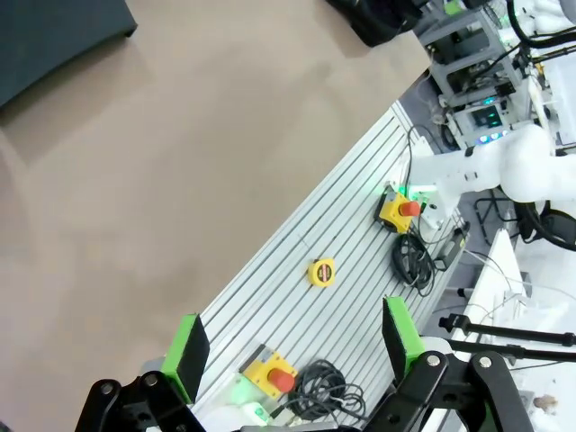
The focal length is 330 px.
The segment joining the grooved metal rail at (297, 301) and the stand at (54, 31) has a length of 64.6 centimeters.
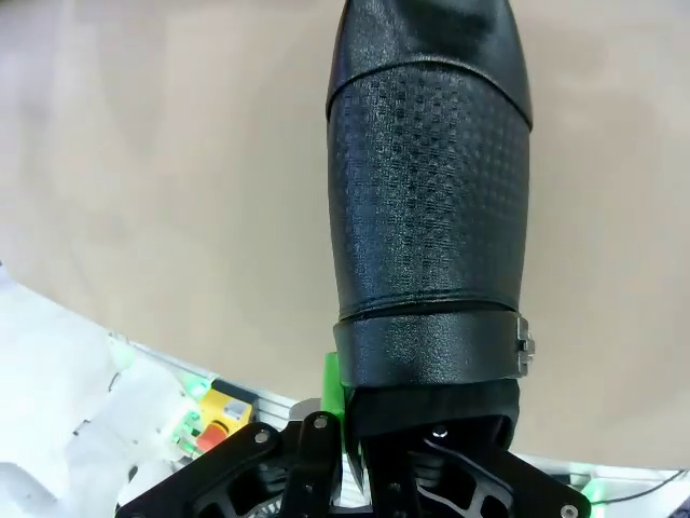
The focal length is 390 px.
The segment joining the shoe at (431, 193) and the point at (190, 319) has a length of 26.6 centimeters.
